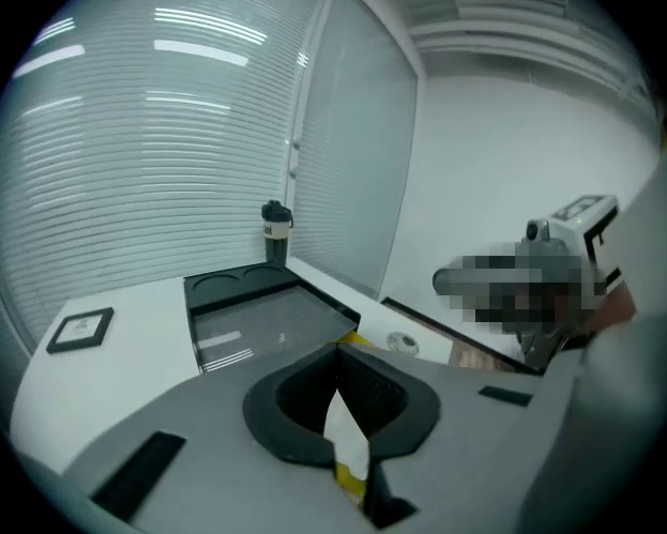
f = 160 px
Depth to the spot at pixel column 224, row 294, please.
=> Looks like 215 mm.
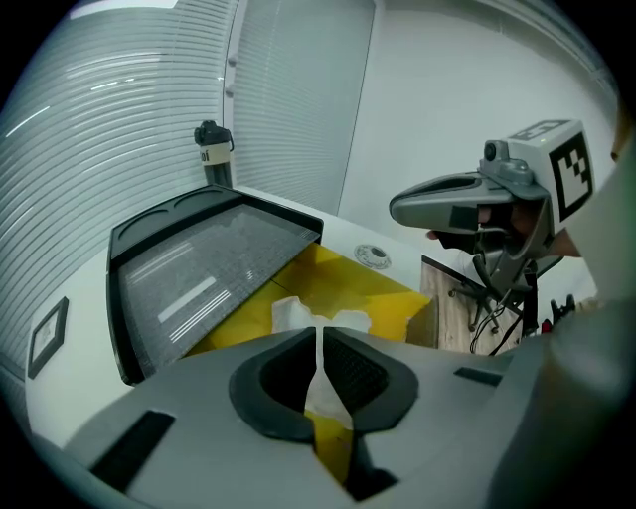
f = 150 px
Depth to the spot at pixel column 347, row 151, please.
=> Looks like 1055 mm.
